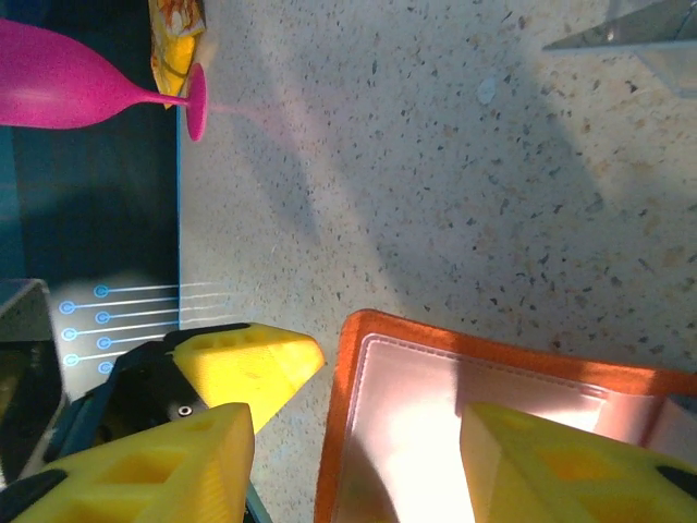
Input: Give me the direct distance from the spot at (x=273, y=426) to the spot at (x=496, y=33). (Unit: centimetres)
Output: ~26.7 cm.
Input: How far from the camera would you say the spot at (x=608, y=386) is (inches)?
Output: ~3.8 in.
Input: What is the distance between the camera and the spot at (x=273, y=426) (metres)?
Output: ~0.297 m.
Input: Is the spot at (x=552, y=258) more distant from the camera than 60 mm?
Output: Yes.
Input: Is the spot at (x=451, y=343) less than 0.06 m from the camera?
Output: No.
